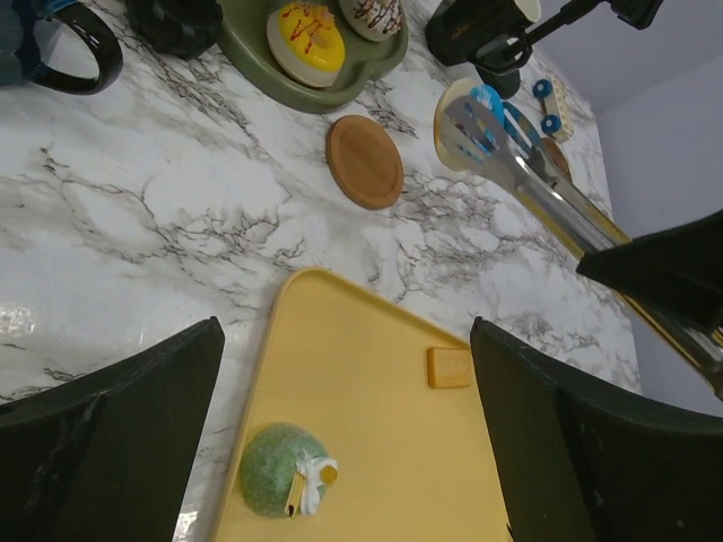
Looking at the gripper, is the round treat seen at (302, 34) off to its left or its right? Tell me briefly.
Left, judging by the image.
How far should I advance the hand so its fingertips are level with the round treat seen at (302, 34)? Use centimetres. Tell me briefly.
Close to 28.5 cm.
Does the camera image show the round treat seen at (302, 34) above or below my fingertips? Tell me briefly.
In the camera image, the round treat seen at (302, 34) is above the fingertips.
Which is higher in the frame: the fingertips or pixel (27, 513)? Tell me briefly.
The fingertips are higher in the frame.
